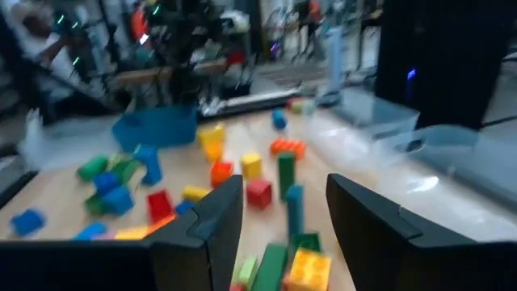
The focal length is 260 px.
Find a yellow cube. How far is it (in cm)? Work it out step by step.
Position in the image: (309, 275)
Opposite edges: (292, 269), (328, 273)
Apparent span = √((328 − 292)² + (273 − 269)²) = 36 px
Actual span ≈ 3.2 cm
Depth = focal length × actual span / apparent span = 260 × 3.2 / 36 = 23.1 cm
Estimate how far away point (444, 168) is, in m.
0.407
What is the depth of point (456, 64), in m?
1.999
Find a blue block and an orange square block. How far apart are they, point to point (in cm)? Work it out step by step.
Blue block: at (27, 222), depth ≈ 37.7 cm
Orange square block: at (283, 145), depth ≈ 52.2 cm
Gap across the image ≈ 40.0 cm
Depth gap = 52.2 − 37.7 = 14.5 cm
Distance = √(gap across the image² + depth gap²) = √(40.0² + 14.5²) = 42.5 cm
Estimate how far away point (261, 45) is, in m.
4.569
